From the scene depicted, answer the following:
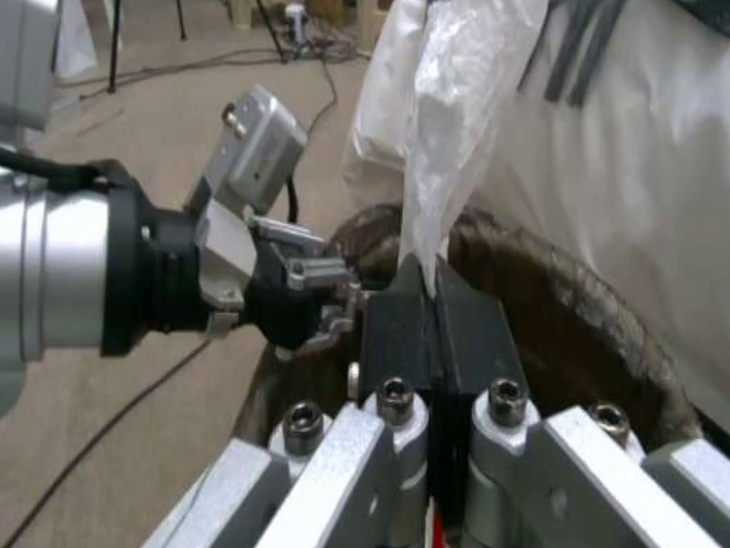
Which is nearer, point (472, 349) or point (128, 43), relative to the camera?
point (472, 349)

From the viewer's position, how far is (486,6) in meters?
0.128

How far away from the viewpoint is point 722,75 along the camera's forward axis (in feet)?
0.965

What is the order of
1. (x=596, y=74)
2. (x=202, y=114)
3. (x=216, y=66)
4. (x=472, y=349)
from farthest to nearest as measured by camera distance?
(x=216, y=66)
(x=202, y=114)
(x=596, y=74)
(x=472, y=349)

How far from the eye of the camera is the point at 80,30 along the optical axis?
5.525 feet

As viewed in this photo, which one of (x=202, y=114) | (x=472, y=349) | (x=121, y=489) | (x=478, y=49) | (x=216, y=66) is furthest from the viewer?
(x=216, y=66)

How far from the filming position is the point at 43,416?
0.662 metres

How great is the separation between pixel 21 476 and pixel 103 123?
1045 mm

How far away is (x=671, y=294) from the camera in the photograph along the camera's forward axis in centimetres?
34.1

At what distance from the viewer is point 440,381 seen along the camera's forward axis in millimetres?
98

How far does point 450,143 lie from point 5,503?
27.45 inches

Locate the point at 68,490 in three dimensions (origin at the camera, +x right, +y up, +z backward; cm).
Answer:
(-37.0, -20.3, -56.8)

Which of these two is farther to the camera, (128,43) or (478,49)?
(128,43)

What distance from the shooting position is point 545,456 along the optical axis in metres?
0.074

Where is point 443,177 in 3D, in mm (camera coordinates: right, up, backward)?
(22, 20, -127)

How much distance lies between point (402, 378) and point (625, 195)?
13.70 inches

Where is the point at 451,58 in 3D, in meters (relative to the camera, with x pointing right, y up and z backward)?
(0.025, 0.046, -0.129)

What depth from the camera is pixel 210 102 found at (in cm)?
151.1

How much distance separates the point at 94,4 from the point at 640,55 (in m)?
2.713

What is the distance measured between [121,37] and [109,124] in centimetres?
85.0

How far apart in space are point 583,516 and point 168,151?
1367 mm

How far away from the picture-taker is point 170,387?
67.4 centimetres

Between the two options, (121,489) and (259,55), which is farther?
(259,55)
